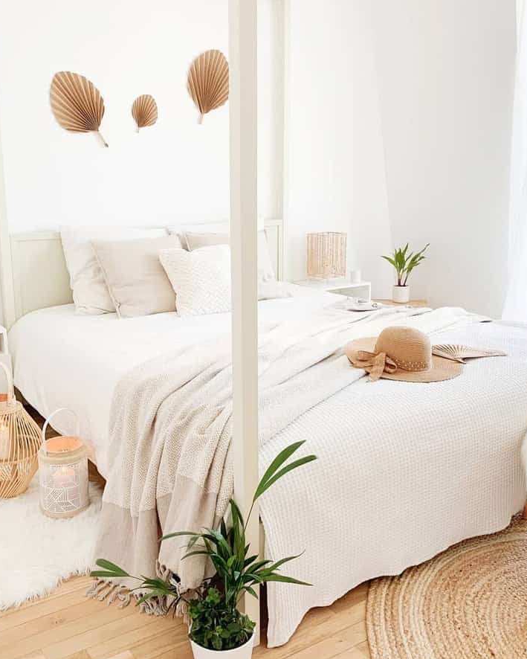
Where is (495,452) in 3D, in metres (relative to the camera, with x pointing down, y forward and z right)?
(0.40, 2.38, 0.76)

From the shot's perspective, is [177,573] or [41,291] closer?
[177,573]

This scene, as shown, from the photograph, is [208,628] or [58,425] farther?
[58,425]

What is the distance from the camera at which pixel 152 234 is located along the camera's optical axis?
3853 millimetres

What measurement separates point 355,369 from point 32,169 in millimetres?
2123

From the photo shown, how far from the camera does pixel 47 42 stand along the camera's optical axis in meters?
3.57

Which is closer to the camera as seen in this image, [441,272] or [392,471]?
[392,471]

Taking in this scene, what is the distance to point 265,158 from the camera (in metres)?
4.45

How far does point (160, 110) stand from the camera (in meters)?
3.98

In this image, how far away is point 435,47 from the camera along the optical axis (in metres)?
4.53

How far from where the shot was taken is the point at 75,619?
2120 mm

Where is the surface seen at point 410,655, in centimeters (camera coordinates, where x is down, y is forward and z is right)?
(87, 197, 39)

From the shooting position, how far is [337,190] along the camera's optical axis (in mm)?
4798

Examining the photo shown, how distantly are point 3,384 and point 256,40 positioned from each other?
2351 mm

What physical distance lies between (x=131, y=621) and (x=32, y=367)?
150 cm

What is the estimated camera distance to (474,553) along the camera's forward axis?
2446 millimetres

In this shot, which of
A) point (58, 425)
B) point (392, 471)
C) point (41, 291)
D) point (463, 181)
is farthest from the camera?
point (463, 181)

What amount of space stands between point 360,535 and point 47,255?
2.35 meters

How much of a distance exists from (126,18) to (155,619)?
10.0 feet

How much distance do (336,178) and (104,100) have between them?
5.53 feet

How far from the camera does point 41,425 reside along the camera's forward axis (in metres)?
3.52

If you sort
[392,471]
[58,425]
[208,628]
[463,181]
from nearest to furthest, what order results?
1. [208,628]
2. [392,471]
3. [58,425]
4. [463,181]

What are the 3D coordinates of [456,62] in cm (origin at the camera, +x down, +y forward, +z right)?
(-168, 445, 121)
